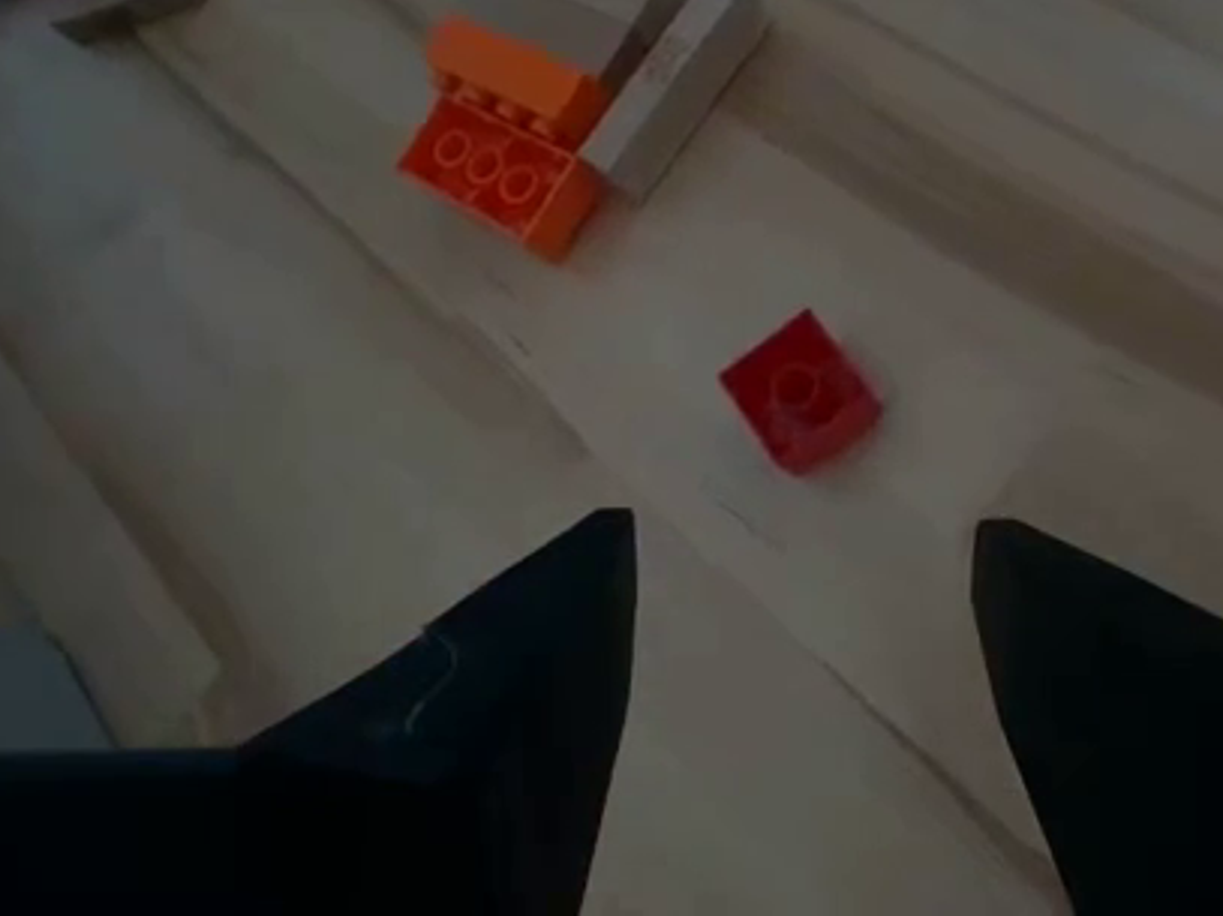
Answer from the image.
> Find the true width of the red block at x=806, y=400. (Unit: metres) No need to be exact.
0.03 metres
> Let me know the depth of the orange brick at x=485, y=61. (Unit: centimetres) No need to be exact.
32 centimetres
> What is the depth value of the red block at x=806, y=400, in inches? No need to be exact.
10 inches
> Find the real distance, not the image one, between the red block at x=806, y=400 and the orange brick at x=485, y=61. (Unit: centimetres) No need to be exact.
16 centimetres
